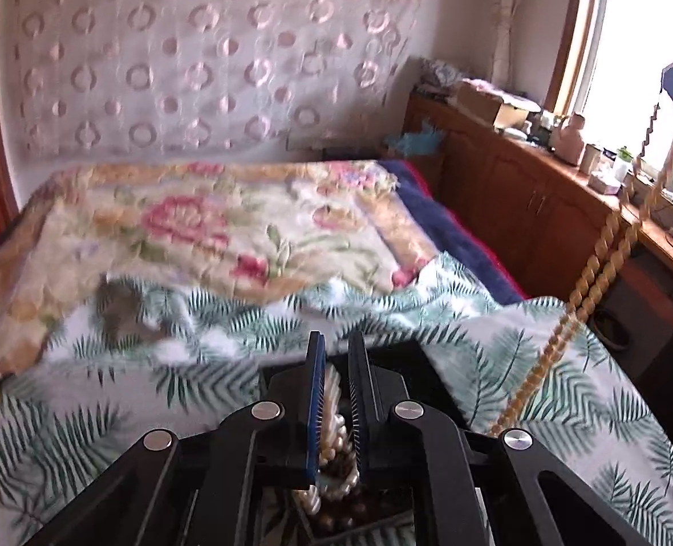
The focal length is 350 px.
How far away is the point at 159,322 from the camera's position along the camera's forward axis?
58.5cm

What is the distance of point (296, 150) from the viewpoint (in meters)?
2.02

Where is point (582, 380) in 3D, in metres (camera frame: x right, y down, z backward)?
(0.289, 0.131, -0.325)

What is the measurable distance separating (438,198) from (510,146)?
0.58 meters

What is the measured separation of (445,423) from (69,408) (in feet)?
0.99

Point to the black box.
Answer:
(367,511)

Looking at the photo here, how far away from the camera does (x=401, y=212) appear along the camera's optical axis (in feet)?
3.84

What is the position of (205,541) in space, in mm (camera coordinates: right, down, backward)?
(-22, 45, -43)

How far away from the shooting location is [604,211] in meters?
1.02

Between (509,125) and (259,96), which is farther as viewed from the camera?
(259,96)

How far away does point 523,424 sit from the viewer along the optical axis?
28.1 cm

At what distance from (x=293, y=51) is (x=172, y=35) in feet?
2.18

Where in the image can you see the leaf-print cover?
(99,414)

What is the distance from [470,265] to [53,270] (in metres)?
1.12

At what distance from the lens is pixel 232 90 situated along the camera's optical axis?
1650 millimetres

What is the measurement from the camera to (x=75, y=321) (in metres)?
0.56

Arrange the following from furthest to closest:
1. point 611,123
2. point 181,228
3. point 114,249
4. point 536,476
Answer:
point 611,123 > point 181,228 > point 114,249 > point 536,476

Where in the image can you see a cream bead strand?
(583, 287)

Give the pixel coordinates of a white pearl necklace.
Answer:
(336, 471)

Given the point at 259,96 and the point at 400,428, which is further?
the point at 259,96

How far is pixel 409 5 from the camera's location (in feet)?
5.22
